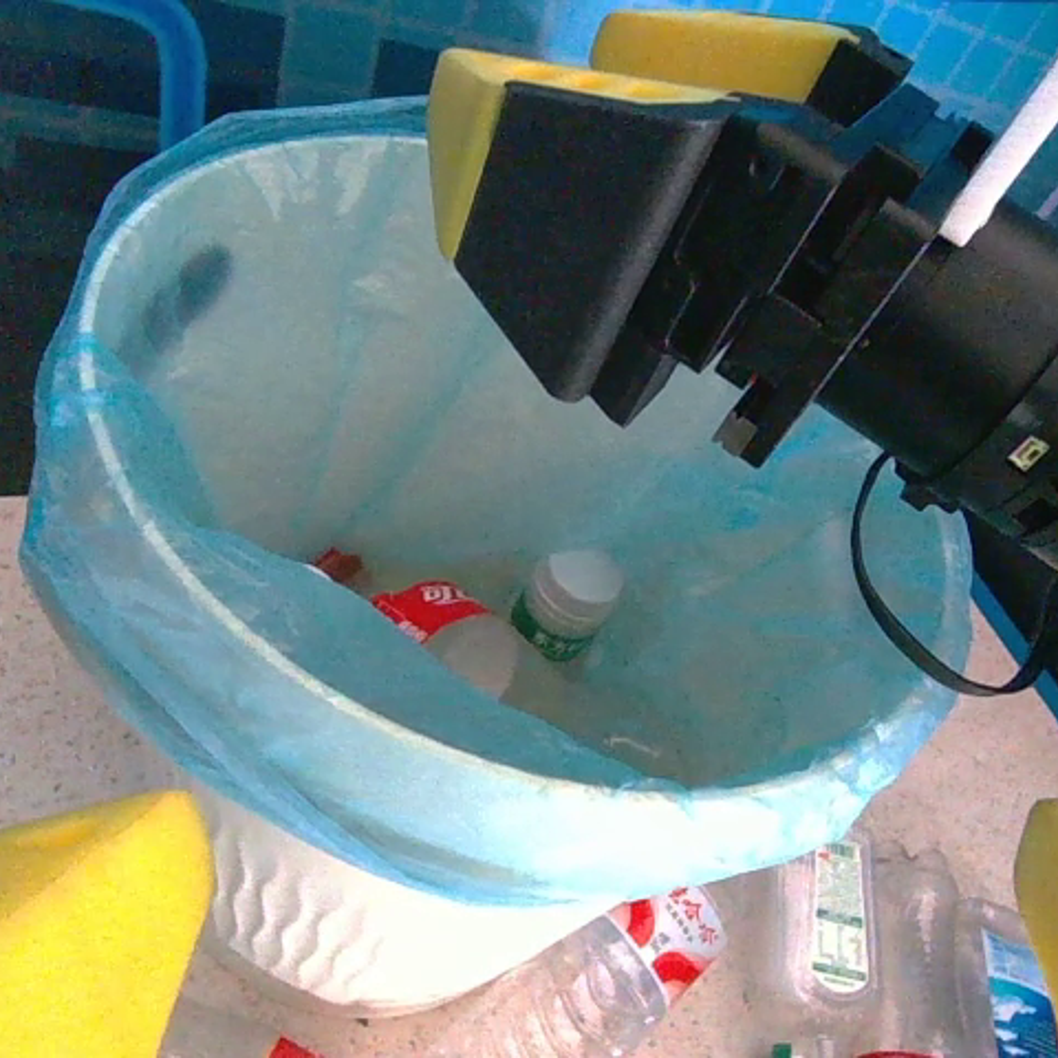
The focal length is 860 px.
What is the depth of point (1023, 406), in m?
0.160
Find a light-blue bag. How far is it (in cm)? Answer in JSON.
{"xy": [276, 384], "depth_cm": 33.8}
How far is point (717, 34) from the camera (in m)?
0.209
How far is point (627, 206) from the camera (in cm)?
14.0
